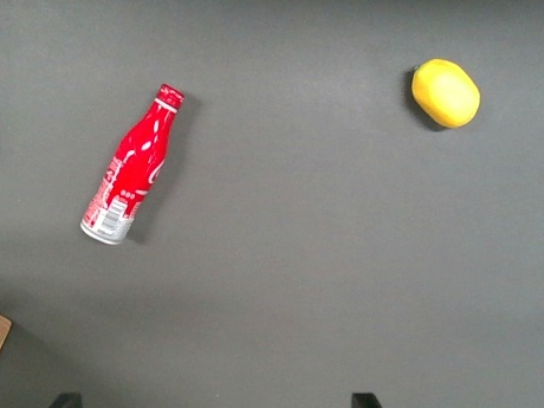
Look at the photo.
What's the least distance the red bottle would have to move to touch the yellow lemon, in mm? 249
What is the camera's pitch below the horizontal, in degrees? 81
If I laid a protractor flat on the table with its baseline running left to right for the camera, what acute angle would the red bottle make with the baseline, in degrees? 60
